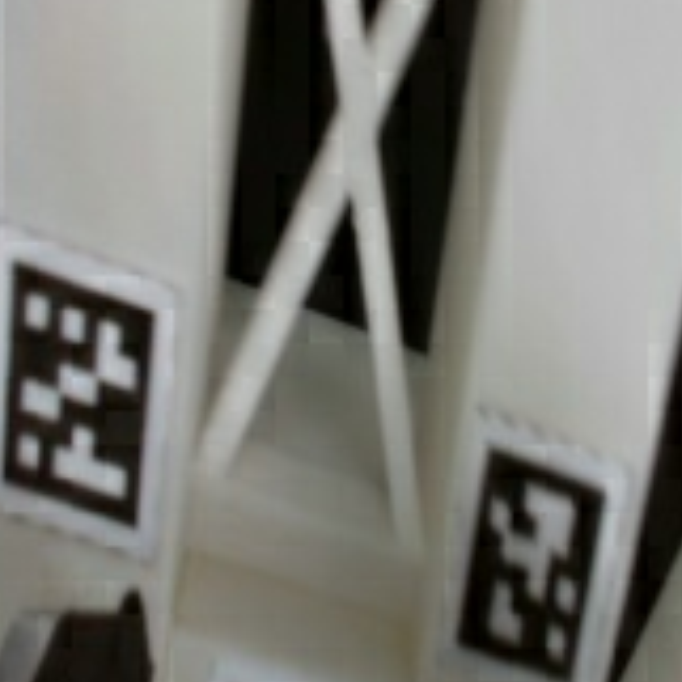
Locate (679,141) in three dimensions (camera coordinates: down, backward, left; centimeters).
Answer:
(-1.6, -9.4, -4.9)

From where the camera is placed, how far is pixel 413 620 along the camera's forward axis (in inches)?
4.57

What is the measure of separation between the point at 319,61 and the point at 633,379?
0.366 feet

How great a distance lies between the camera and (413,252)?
19.8cm

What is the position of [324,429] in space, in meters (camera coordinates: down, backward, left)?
(0.010, -0.133, 0.003)

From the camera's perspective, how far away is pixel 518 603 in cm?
10.7

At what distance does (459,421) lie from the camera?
0.104 meters

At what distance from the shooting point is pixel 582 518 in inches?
4.13

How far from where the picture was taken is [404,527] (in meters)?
0.115

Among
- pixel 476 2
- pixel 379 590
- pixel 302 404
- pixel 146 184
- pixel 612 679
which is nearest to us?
pixel 146 184

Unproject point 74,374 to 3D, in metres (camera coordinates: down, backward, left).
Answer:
(0.003, -0.100, 0.038)

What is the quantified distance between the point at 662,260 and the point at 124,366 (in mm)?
80

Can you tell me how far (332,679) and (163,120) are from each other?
56 mm

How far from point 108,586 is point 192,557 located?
0.014 meters

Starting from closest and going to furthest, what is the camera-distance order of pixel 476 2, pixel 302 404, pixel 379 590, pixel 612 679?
pixel 379 590, pixel 302 404, pixel 476 2, pixel 612 679

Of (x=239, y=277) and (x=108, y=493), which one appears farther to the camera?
(x=239, y=277)

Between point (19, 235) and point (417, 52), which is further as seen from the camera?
point (417, 52)

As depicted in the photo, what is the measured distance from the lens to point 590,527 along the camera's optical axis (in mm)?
105

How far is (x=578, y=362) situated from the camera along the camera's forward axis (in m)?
0.101

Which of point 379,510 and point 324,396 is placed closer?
point 379,510

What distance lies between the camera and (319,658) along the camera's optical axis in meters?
0.112

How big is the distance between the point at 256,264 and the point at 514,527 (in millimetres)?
110

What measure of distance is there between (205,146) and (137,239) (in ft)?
0.040
